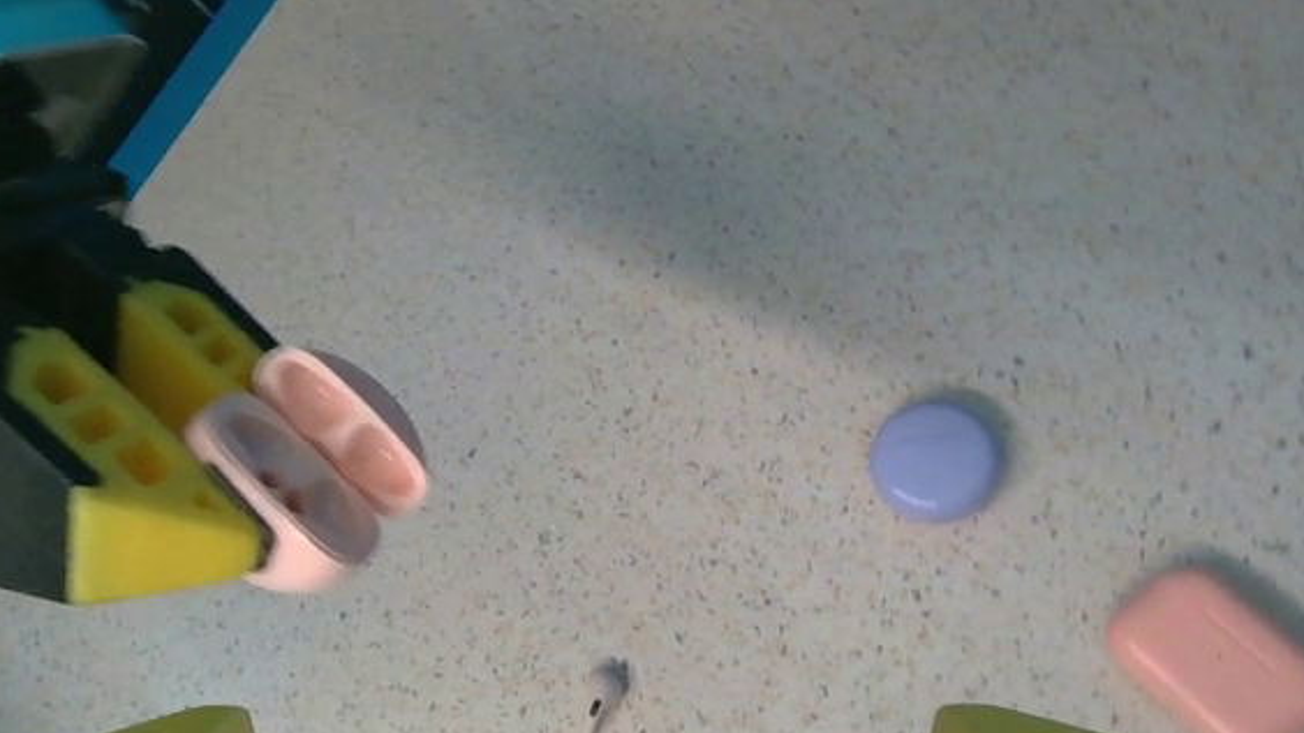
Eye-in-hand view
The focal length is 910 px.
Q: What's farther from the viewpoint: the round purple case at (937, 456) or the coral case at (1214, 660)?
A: The round purple case.
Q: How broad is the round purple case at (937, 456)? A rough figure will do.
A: 5 centimeters.
